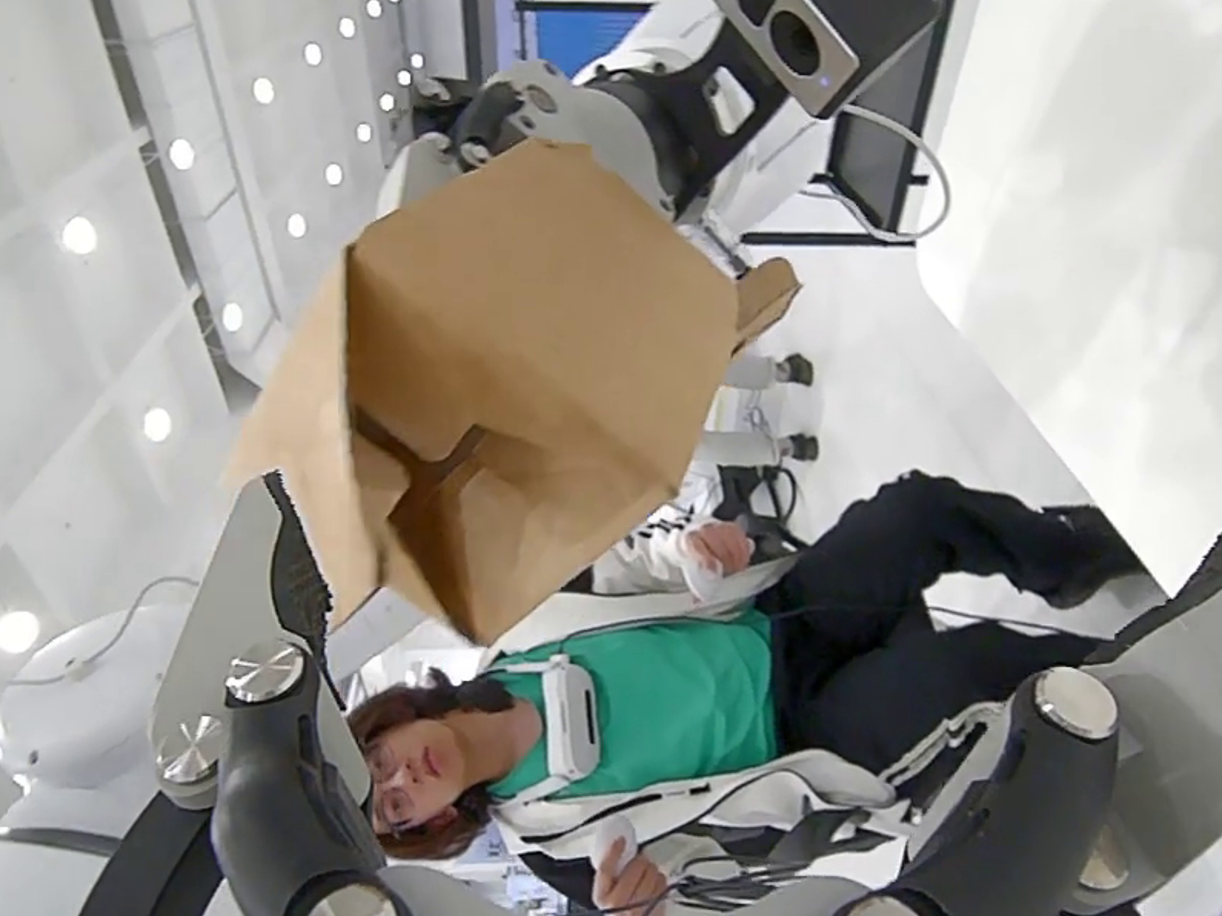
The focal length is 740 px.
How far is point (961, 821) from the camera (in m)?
0.067
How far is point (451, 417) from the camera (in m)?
0.158
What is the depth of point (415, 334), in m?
0.146
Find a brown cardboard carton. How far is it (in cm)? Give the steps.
Position in the image: (495, 388)
Edges: (316, 296), (659, 504)
Span in the image = sqrt((659 - 316)^2 + (504 - 296)^2) = 401 px
Real span: about 8.1 cm
Distance = focal length * real span / span in the image = 740 * 8.1 / 401 = 14.9 cm
